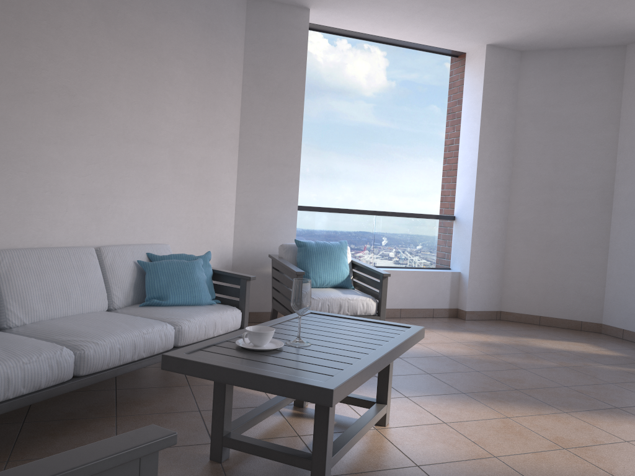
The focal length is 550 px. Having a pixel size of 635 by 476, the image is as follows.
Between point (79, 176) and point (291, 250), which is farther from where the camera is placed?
point (291, 250)

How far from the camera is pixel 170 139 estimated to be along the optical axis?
4066 mm

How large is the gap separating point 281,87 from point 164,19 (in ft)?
4.38

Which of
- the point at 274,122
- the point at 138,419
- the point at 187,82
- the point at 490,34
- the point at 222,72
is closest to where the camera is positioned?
the point at 138,419

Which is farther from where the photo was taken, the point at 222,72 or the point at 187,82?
the point at 222,72

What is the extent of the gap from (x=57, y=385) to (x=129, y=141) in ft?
6.15

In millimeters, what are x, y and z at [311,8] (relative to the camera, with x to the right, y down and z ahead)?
(-54, -2096, 5030)

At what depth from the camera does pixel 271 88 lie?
4.96 m

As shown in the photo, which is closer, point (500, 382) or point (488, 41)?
point (500, 382)

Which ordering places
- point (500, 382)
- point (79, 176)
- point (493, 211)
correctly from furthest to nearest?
point (493, 211) → point (500, 382) → point (79, 176)

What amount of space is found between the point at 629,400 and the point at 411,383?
1356mm

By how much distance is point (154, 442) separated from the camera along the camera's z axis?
1.03 metres

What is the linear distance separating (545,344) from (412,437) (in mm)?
2777

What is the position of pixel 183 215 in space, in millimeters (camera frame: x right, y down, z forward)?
(-1038, -171, 4270)

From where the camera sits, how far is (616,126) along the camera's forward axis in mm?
5513

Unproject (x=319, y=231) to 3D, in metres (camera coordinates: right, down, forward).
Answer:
(0.02, -0.07, 5.58)

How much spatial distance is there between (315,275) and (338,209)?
1.24 metres

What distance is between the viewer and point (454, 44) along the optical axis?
5.78 meters

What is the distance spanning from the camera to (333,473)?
222cm

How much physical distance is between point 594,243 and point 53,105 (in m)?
5.06

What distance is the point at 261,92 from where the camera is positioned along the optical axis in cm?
493

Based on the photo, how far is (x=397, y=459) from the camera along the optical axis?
7.83ft

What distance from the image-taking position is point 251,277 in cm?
363
